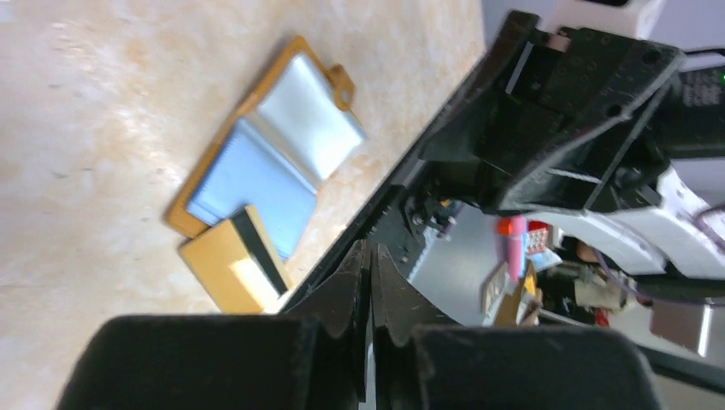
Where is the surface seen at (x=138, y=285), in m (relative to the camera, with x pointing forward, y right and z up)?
(0.209, -0.132, -0.046)

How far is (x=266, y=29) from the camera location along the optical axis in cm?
25.5

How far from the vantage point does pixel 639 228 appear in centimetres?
39.2

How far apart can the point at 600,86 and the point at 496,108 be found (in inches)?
2.41

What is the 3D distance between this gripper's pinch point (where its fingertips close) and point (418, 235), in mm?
337

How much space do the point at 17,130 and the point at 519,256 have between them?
35.86 inches

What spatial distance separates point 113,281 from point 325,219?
17.4 cm

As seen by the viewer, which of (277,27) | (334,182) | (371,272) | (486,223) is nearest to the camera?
(371,272)

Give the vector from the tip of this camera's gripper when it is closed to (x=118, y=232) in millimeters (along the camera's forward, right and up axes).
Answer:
(47, -134, 4)

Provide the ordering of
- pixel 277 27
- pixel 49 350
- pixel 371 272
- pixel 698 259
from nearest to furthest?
pixel 371 272
pixel 49 350
pixel 277 27
pixel 698 259

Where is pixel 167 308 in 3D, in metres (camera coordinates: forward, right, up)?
(0.226, -0.123, -0.064)

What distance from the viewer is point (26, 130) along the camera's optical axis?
0.526 ft

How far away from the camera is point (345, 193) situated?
35.6cm

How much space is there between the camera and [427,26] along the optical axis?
44.1 centimetres

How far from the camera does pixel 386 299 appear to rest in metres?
0.087

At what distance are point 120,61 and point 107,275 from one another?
112mm

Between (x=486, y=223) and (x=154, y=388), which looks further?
(x=486, y=223)

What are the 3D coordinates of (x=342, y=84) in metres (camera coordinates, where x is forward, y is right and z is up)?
(0.282, -0.020, 0.092)

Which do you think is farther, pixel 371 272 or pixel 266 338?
pixel 371 272

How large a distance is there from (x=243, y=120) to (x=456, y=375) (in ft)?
0.793

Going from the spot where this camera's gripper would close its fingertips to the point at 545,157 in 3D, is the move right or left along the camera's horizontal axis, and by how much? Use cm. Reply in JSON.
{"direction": "right", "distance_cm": 9.2}

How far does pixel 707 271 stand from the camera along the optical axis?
0.417m

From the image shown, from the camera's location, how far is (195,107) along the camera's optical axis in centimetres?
22.1

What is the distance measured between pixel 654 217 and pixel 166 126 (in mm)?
433

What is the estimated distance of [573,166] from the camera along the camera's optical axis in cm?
21.5

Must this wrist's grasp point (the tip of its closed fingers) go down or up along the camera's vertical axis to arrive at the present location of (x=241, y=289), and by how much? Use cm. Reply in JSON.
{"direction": "down", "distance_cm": 4.2}

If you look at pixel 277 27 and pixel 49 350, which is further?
pixel 277 27
